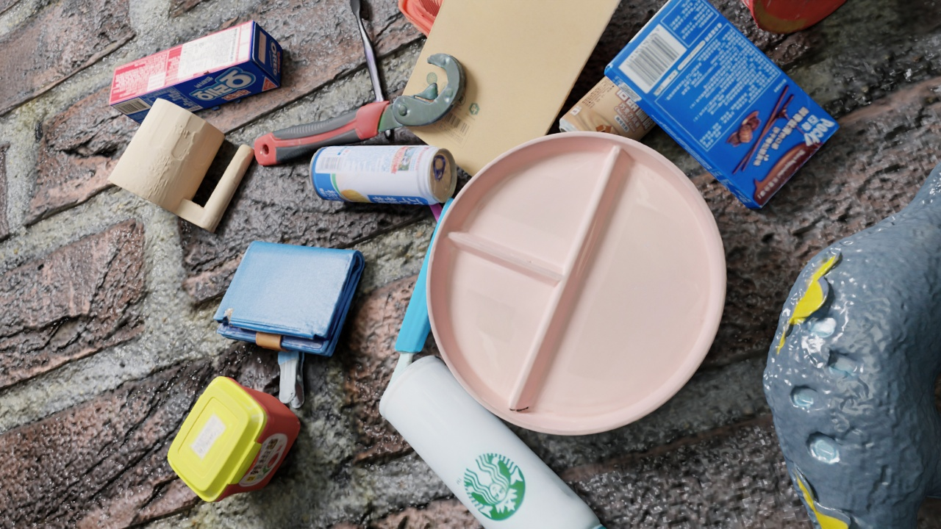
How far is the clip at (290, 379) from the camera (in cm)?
63.6
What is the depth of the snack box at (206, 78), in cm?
77.6
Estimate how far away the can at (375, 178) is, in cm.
63.2
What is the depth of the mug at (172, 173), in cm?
73.5
